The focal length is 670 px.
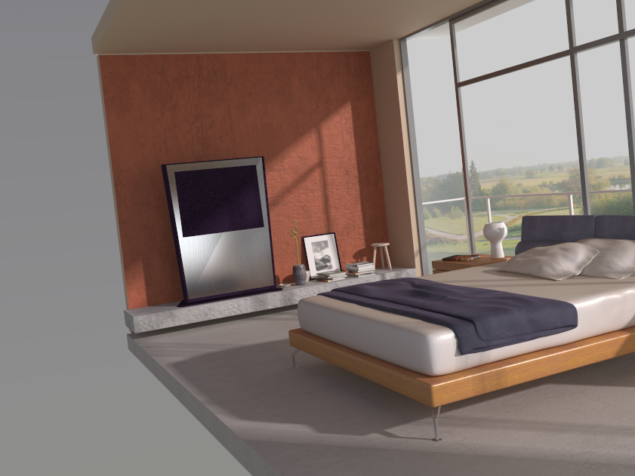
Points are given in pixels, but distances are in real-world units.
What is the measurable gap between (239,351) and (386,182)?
364 cm

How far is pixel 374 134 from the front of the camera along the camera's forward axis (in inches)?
350

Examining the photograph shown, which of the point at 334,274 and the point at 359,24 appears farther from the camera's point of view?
the point at 334,274

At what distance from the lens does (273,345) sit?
20.6 ft

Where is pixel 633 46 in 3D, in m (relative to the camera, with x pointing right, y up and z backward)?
(10.79, 6.57, -22.97)

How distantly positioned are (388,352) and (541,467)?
113cm

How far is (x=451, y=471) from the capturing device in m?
3.26

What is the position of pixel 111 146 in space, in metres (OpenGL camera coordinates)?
(-2.31, 1.02, -7.43)

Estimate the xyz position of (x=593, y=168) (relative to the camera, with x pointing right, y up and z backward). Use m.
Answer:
(9.70, 2.44, -23.68)

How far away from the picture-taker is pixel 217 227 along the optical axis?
297 inches

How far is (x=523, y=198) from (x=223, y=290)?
18936 mm

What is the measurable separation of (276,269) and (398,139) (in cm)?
226

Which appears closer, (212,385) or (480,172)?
(212,385)

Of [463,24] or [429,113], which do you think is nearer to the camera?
[463,24]

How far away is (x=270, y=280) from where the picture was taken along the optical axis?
7.78 meters

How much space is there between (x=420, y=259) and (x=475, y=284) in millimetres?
3434

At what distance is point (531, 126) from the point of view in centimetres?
2403

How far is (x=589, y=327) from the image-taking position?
166 inches

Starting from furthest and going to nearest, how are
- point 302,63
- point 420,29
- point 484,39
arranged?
point 484,39 → point 302,63 → point 420,29

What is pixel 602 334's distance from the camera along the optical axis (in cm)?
430

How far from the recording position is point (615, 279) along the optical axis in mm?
4705

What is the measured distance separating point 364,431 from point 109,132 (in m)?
4.95

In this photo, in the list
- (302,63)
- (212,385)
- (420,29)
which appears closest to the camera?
(212,385)
